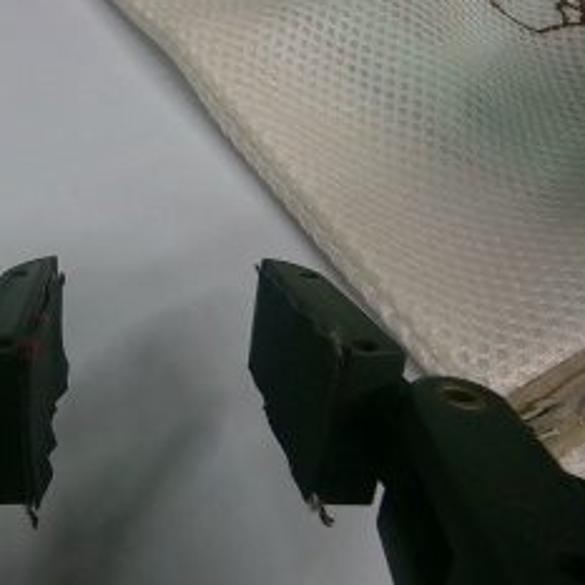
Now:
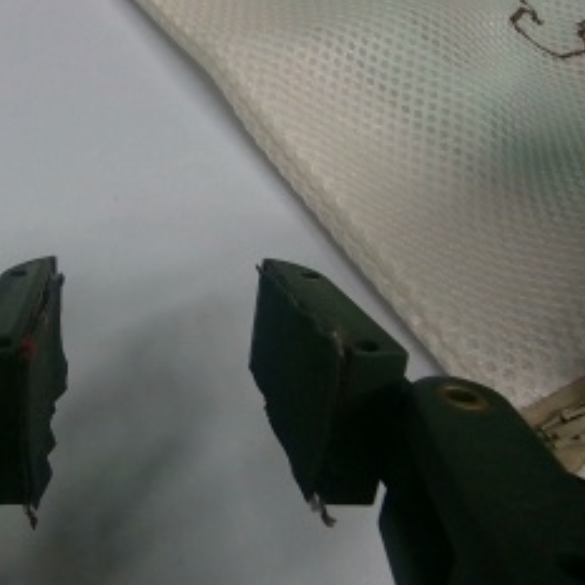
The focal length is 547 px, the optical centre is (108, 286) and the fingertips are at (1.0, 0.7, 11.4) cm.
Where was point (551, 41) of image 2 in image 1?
[528, 16]
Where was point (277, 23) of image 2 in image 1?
[240, 4]
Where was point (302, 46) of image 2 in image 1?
[267, 27]
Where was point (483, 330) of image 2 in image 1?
[456, 318]
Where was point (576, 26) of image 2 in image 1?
out of view
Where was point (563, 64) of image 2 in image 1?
[541, 38]
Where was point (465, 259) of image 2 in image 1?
[439, 245]
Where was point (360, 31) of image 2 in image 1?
[328, 10]
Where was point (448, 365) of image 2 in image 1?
[420, 356]
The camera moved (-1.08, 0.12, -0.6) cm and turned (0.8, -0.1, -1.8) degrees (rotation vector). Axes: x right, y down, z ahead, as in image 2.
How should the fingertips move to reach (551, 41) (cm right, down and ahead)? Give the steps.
Match in image 1: (528, 16)
Lens distortion: small
Corrected for the turn = (528, 16) rotated by (-0.8, 0.1, 1.8) degrees = (535, 38)
Shift in x = 535 - 551 = -16 px
Pixels from centre = 535 - 108 = 427 px
Depth = (focal length × move right - pixels from centre × move ahead) / shift = (547 × (-1.08) - 427 × (-0.6)) / (-16) = (-590.76 - (-256.2)) / (-16) = -334.56 / (-16) = 20.9 cm
Right of the camera ≈ 17.1 cm
Down from the camera ≈ -9.5 cm
From the fingertips = (right, down, depth) - fingertips = (17.1, -9.5, 20.9) - (1.0, 0.7, 11.4) = (16.1, -10.2, 9.5) cm
Is that point where the fingertips would close? no
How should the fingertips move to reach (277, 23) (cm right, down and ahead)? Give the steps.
Match in image 1: (240, 4)
Lens distortion: small
Corrected for the turn = (240, 4) rotated by (-0.8, 0.1, 1.8) degrees = (249, 18)
Shift in x = 249 - 277 = -28 px
Pixels from centre = 249 - 108 = 141 px
Depth = (focal length × move right - pixels from centre × move ahead) / shift = (547 × (-1.08) - 141 × (-0.6)) / (-28) = (-590.76 - (-84.6)) / (-28) = -506.16 / (-28) = 18.1 cm
Right of the camera = (x - centre x) × depth / focal length = (277 - 108) × 18.1 / 547 = 5.6 cm
Down from the camera = (y - centre y) × depth / focal length = (23 - 286) × 18.1 / 547 = -8.7 cm
From the fingertips = (right, down, depth) - fingertips = (5.6, -8.7, 18.1) - (1.0, 0.7, 11.4) = (4.6, -9.4, 6.7) cm
Is that point where the fingertips would close? no
